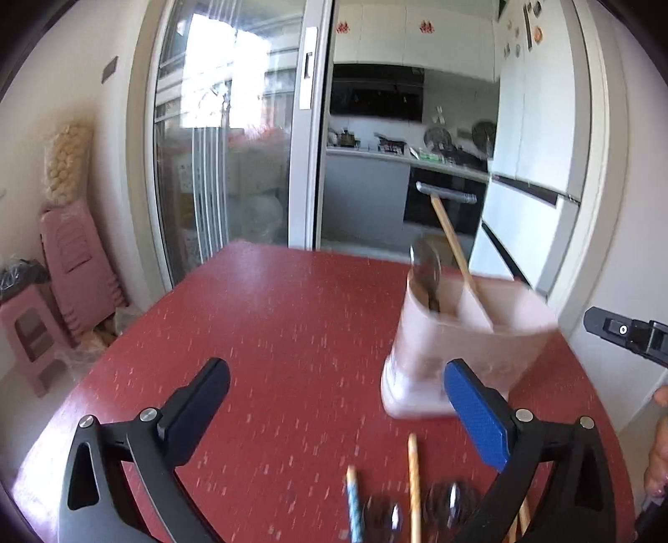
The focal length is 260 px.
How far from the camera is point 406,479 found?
0.173 metres

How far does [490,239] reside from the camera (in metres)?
1.088

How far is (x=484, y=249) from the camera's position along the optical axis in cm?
115.7

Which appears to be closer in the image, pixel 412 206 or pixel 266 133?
pixel 266 133

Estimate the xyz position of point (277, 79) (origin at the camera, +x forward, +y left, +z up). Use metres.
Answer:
(0.460, 0.143, 0.491)

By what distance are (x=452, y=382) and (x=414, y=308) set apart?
0.095 metres

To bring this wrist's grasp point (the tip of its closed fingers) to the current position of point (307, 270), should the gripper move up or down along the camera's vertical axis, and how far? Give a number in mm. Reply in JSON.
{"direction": "up", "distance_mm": 63}

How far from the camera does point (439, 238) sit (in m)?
1.786

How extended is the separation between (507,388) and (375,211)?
1.877 meters

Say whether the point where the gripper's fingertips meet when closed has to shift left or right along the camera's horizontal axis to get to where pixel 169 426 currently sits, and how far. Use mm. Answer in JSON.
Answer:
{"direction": "left", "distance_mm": 50}

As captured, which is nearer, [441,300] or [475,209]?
[441,300]

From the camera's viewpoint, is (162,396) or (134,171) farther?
(134,171)

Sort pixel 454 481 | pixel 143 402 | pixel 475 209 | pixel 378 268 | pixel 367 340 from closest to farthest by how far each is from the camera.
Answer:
pixel 454 481, pixel 143 402, pixel 367 340, pixel 378 268, pixel 475 209

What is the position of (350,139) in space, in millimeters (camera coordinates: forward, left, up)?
(1950, -118, 1242)

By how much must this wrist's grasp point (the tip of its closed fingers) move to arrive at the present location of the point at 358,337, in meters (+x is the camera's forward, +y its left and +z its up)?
(0.211, -0.028, -0.035)

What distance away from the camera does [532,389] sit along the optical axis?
0.251 metres

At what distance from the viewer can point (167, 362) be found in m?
0.263

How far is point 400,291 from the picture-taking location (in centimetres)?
45.7

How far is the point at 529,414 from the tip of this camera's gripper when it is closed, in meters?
0.096

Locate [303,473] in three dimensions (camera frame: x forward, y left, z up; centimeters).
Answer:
(17.7, 2.9, -16.1)

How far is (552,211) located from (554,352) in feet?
1.382

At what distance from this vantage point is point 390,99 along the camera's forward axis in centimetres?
182.7

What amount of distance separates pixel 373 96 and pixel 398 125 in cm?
35.6

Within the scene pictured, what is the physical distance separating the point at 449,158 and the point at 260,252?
5.771 feet

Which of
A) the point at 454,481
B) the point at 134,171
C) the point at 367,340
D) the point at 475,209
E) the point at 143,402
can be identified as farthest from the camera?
the point at 475,209

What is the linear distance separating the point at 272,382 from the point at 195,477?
0.451 feet

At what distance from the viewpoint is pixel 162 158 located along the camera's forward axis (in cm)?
68.1
